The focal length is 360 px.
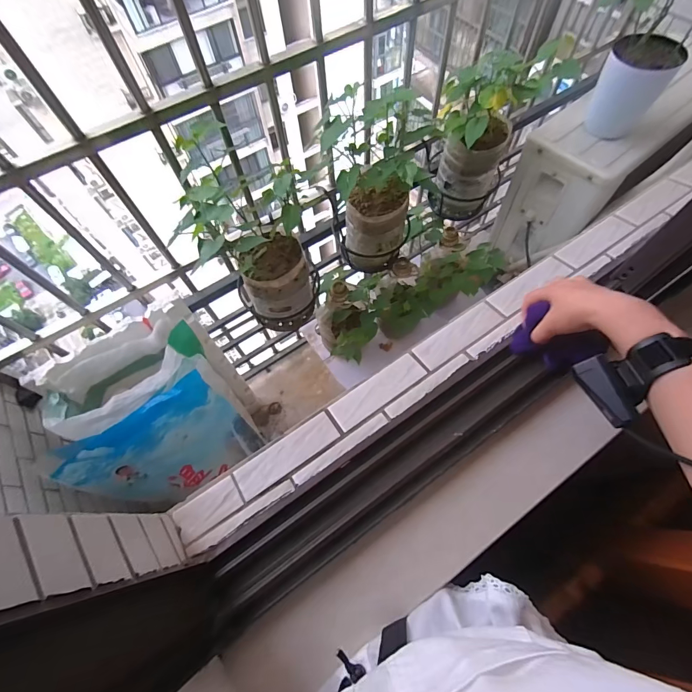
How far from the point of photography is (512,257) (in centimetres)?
120.6

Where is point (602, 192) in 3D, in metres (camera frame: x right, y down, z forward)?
(0.618, -0.370, 0.871)

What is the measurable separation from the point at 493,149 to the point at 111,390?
3.863ft

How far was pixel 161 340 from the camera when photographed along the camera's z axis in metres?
0.887

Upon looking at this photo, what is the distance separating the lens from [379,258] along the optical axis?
3.354 ft

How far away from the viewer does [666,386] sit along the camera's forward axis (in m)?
0.320

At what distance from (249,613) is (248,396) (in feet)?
3.280

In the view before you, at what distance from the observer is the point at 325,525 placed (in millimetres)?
427

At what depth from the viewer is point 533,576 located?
2.020ft

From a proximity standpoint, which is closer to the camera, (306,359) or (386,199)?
(386,199)

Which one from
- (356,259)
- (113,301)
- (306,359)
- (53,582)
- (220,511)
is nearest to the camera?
(53,582)

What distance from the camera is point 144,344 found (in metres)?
0.881

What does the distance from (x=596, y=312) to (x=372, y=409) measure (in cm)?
28.1

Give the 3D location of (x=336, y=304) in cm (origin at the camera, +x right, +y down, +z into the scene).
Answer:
(-2.7, -11.9, 104.5)

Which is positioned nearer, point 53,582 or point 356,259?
point 53,582

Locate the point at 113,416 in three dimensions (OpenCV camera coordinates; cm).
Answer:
(-51.4, 15.6, 79.9)

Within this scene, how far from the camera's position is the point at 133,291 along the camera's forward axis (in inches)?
34.16

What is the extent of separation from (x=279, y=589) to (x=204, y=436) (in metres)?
0.556

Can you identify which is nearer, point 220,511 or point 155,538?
point 155,538

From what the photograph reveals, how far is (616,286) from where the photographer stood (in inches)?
21.09

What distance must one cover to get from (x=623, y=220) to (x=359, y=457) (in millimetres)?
606

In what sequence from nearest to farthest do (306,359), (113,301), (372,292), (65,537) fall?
(65,537) < (113,301) < (372,292) < (306,359)

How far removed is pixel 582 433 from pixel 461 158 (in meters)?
0.798
